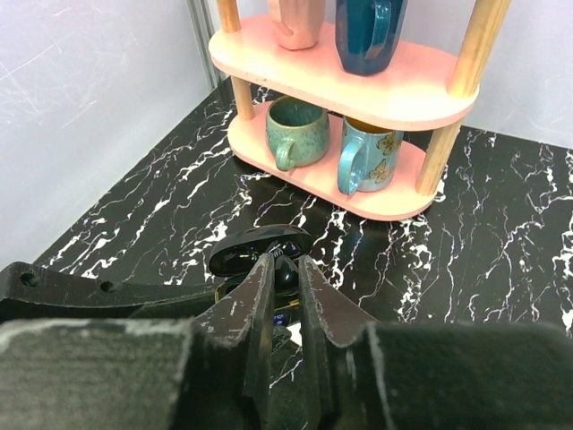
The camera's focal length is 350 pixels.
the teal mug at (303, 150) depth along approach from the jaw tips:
35 cm.
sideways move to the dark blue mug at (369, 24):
9 cm to the right.
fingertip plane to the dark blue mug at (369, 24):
32 cm.
